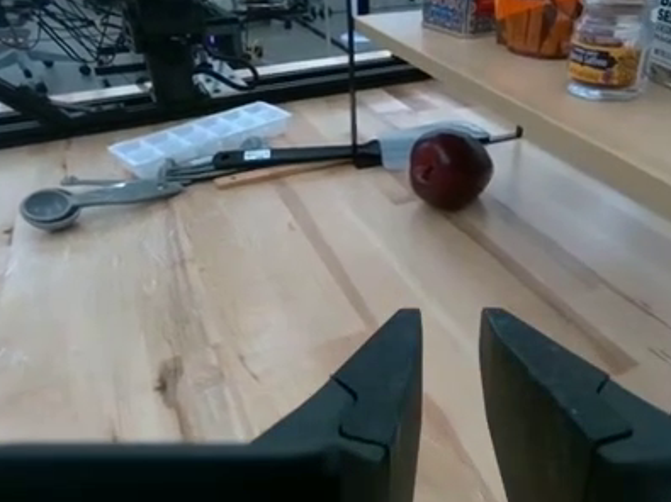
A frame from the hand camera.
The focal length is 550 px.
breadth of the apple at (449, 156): 6.9 cm
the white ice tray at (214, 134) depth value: 57.8 cm
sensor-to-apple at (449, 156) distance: 45.6 cm
